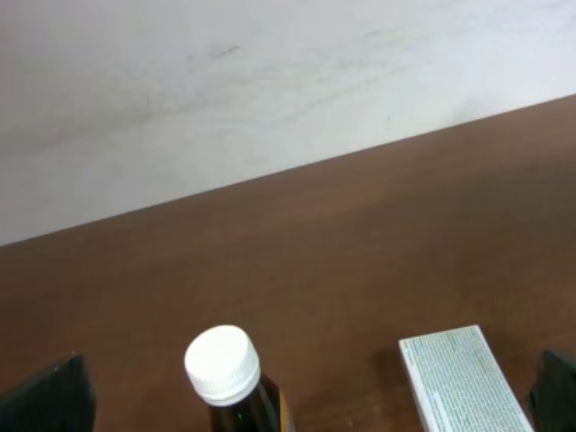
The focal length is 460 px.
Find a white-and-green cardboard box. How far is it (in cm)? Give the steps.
Location: (475, 424)
Edge pixels: (422, 420), (510, 390)
Size in pixels = √((510 − 422)² + (420 − 390)²) = 93 px
Actual size ≈ 5.1 cm
Distance = focal length × actual size / size in pixels = 460 × 5.1 / 93 = 25.2 cm
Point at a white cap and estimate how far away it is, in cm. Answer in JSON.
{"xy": [220, 355], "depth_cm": 17.3}
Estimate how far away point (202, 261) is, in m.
0.49
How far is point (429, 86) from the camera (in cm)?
61.2
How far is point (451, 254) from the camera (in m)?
0.40
